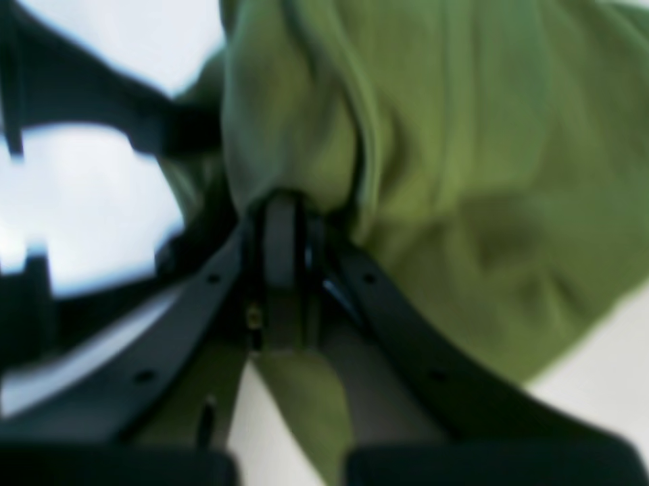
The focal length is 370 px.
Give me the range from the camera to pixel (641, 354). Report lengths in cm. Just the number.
17.1
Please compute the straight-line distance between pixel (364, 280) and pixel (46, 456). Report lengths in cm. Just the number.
6.4
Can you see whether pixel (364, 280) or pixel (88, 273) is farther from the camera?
pixel (88, 273)
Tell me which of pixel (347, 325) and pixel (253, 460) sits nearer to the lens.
pixel (347, 325)
